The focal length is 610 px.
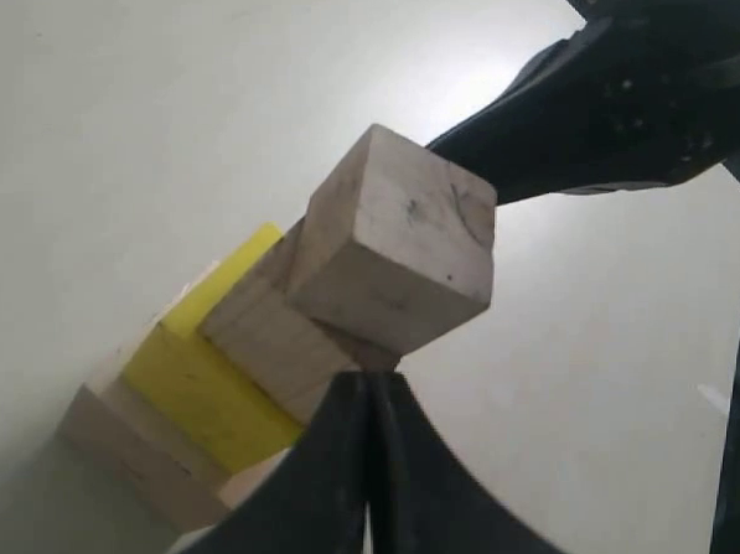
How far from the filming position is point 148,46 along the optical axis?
1.324ft

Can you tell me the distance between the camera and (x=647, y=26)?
0.16 meters

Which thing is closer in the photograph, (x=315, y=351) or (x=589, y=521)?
(x=315, y=351)

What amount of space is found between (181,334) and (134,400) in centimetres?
5.9

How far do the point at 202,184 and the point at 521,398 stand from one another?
0.885ft

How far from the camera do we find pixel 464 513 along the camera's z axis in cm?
7.3

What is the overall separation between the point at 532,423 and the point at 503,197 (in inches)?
11.67

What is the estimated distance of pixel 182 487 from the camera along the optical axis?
25.3 centimetres

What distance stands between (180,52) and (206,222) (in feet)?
0.43

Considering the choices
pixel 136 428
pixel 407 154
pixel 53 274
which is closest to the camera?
pixel 407 154

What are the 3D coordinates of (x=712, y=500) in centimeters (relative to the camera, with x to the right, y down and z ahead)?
(28.1, 18.3, 51.3)

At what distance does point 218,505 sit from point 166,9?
340 millimetres

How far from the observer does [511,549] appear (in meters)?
0.07

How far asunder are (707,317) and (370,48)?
42.6cm

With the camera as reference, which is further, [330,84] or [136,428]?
[330,84]

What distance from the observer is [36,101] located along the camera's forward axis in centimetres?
34.9

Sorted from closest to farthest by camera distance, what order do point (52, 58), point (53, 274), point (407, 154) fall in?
point (407, 154)
point (53, 274)
point (52, 58)

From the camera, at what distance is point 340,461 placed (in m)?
0.08

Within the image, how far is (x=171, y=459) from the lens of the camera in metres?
0.24

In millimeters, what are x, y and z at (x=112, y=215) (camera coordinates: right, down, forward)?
(-146, -35, 345)

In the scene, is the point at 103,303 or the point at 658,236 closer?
the point at 103,303

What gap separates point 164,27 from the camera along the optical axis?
41.7 cm

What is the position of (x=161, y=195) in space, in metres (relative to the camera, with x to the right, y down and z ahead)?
(-0.125, -0.049, 0.366)
